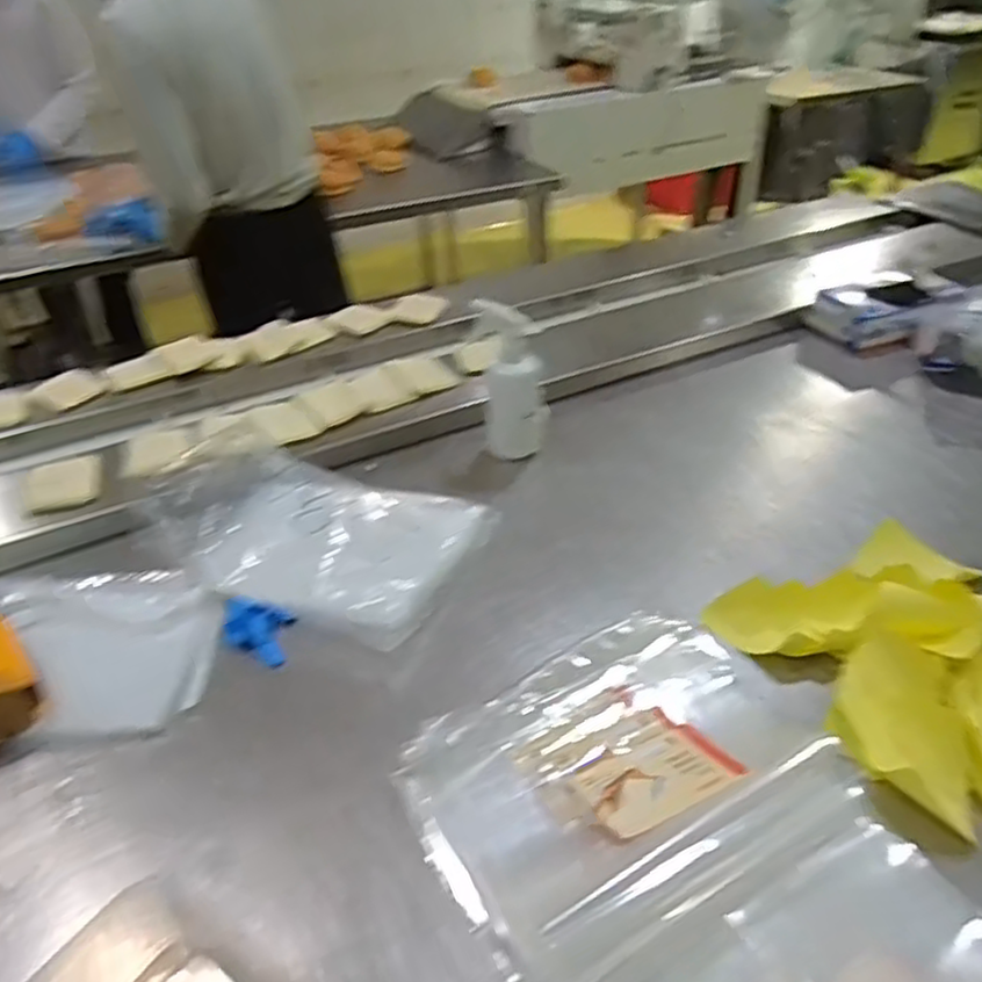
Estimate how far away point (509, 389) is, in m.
1.043
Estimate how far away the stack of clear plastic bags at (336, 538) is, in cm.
95.6
